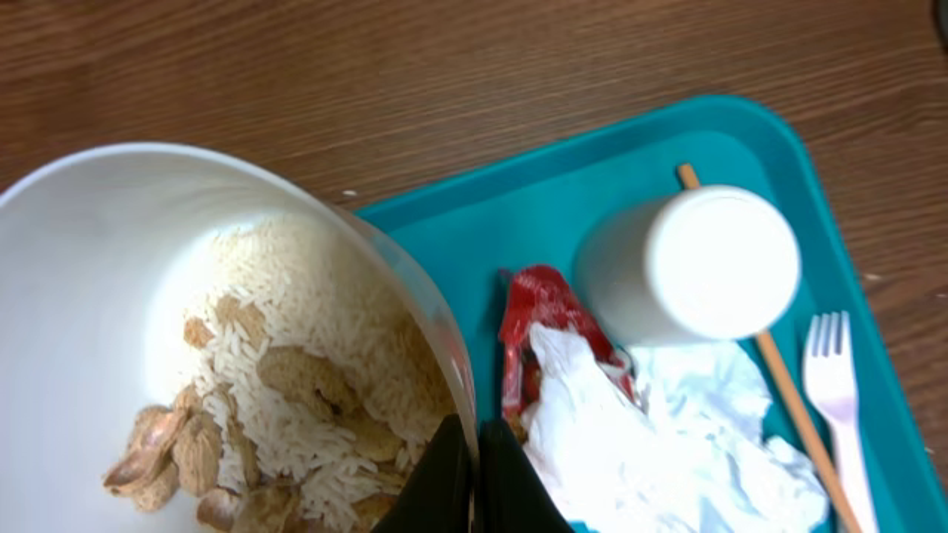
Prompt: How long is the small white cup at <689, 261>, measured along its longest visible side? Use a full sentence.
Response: The true length of the small white cup at <689, 261>, not its pixel size, is 9.0 cm.

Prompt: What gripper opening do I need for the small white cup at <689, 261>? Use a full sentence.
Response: The small white cup at <689, 261> measures 5.2 cm across.

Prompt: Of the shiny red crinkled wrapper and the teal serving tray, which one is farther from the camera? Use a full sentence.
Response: Between the teal serving tray and the shiny red crinkled wrapper, the greater distance from the camera belongs to the teal serving tray.

